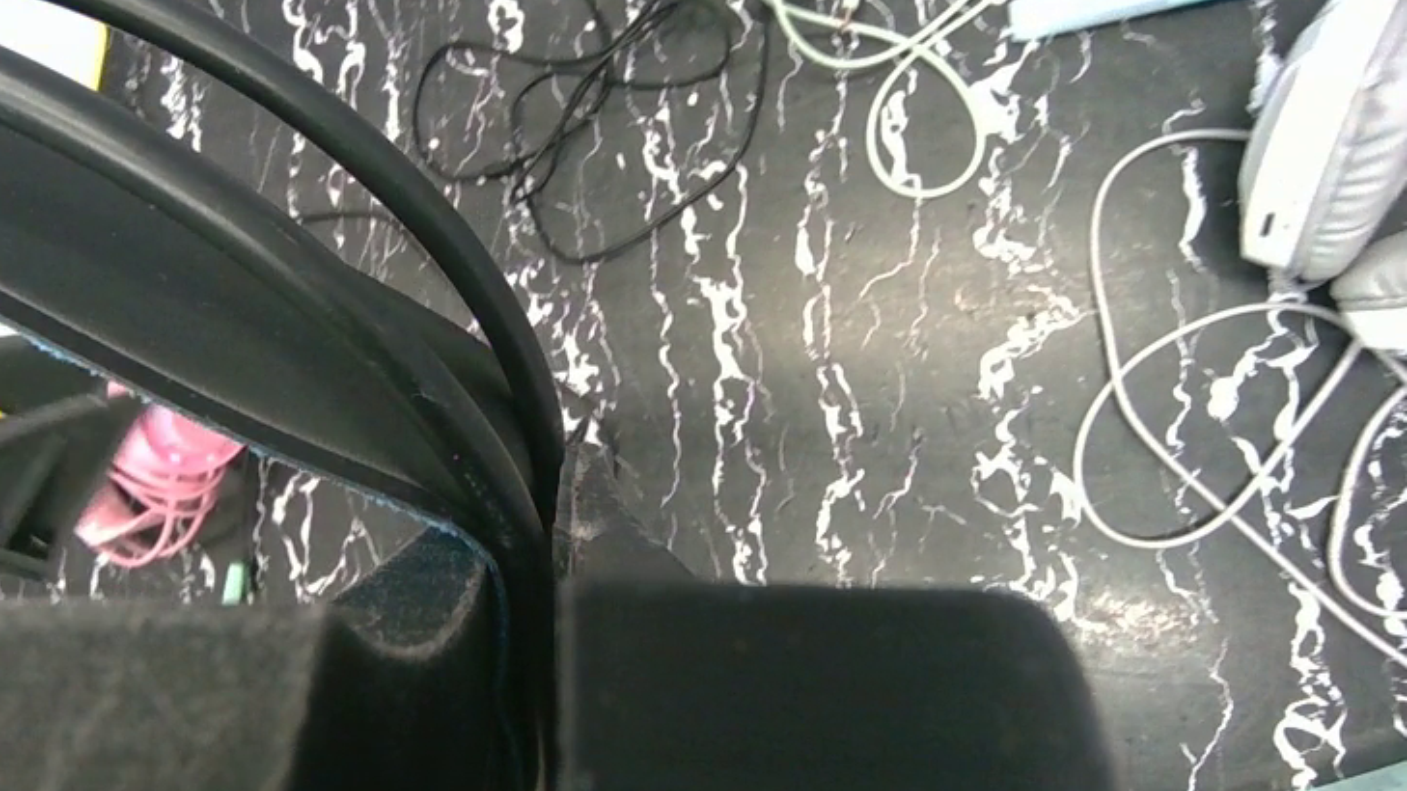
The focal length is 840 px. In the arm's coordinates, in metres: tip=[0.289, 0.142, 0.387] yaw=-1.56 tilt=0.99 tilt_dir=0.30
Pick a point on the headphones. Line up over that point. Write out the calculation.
Headphones: at (1324, 161)
Going straight down, the gripper lands at: (545, 460)
Error right in the image ≈ 0.215 m
Error up in the image ≈ 0.110 m
Image right, in the arm's axes = (cos(yaw), sin(yaw)) = (cos(-1.56), sin(-1.56)) = (0.011, -1.000)
Image up, in the arm's axes = (-sin(yaw), cos(yaw)) = (1.000, 0.011)
Move = error right × image right + error up × image up = 0.215 × (0.011, -1.000) + 0.110 × (1.000, 0.011) = (0.112, -0.214) m
New position = tip + move = (0.289, 0.142) + (0.112, -0.214) = (0.401, -0.072) m
Distance to move = √(0.112² + (-0.214)²) = 0.242 m
Lined up before moving (within 0.02 m)? 0.242 ≥ 0.02, so no
